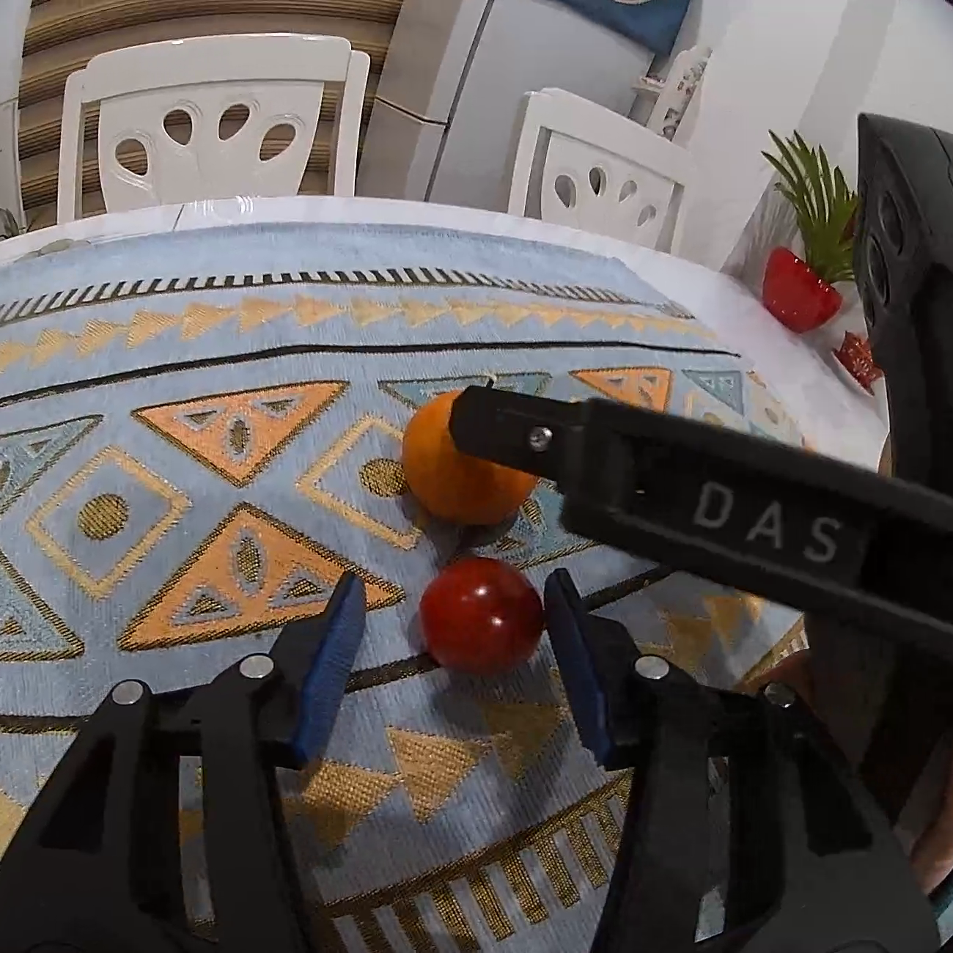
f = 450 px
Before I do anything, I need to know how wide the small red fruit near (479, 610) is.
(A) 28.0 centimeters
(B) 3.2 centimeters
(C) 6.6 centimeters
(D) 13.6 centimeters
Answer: B
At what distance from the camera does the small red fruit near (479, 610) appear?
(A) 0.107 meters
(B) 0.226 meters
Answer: A
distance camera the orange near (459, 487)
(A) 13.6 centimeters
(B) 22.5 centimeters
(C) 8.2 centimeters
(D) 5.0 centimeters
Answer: A
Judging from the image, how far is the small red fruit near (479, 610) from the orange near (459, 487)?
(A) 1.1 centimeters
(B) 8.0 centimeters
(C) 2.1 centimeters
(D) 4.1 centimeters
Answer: D
